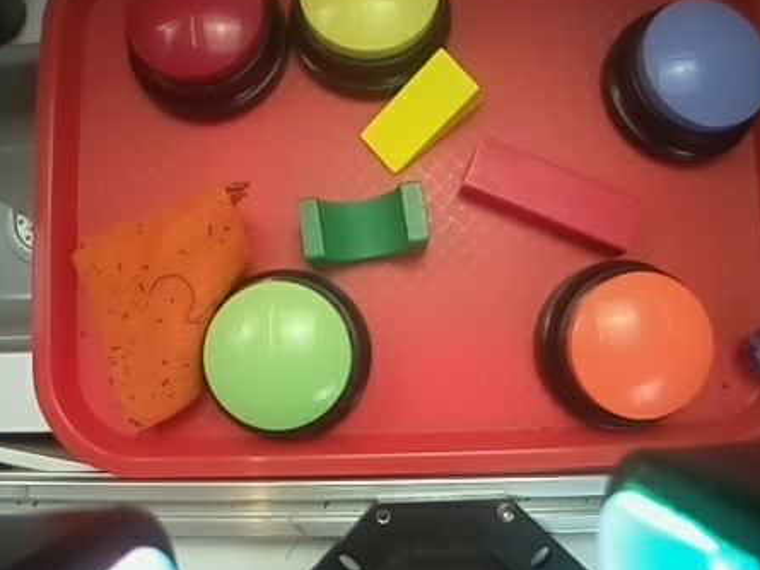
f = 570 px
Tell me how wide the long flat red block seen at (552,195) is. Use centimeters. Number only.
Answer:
3.1
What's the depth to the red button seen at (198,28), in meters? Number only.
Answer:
0.269
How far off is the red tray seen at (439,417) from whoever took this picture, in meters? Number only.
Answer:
0.297
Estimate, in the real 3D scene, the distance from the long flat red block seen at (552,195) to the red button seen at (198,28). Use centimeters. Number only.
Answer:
19.4
